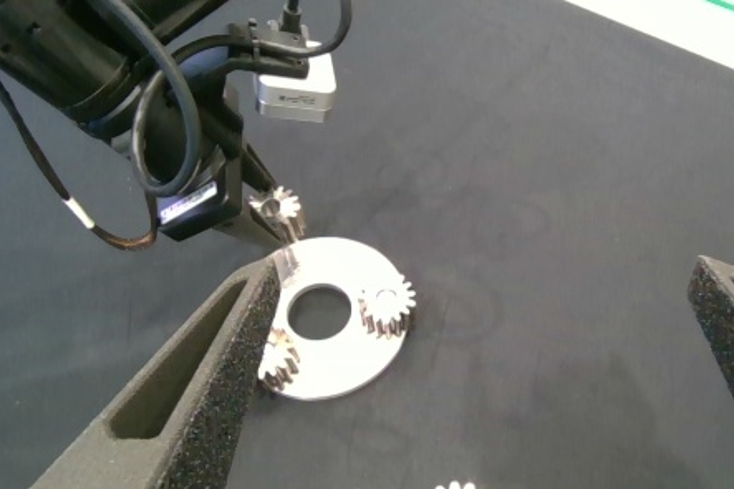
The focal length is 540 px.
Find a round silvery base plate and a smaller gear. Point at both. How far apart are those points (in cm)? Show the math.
Round silvery base plate: pixel (337, 264), depth ≈ 43.5 cm
Smaller gear: pixel (279, 367), depth ≈ 37.0 cm
Gap across the image ≈ 8.0 cm
Depth gap = 43.5 - 37.0 = 6.5 cm
Straight-line distance = sqrt(gap across the image^2 + depth gap^2) = sqrt(8.0^2 + 6.5^2) = 10.3 cm
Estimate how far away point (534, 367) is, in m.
0.405
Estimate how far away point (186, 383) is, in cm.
9.2
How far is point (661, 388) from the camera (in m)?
0.399
